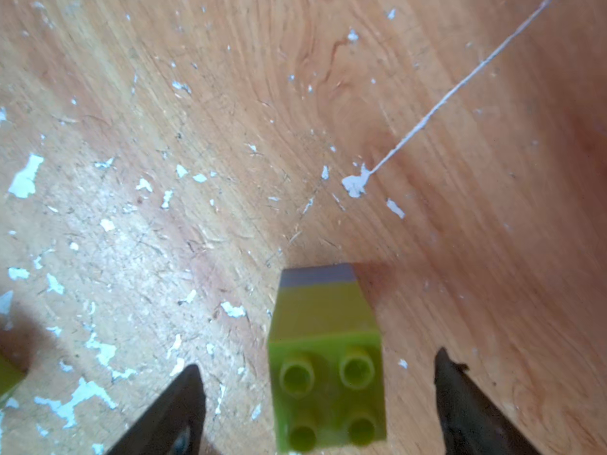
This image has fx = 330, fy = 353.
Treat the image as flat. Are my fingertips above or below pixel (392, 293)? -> below
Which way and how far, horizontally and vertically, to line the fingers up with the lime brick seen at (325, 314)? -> right: 0.1 cm, up: 1.2 cm
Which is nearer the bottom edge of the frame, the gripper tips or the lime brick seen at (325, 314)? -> the gripper tips
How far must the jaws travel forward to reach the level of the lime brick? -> 1.3 cm
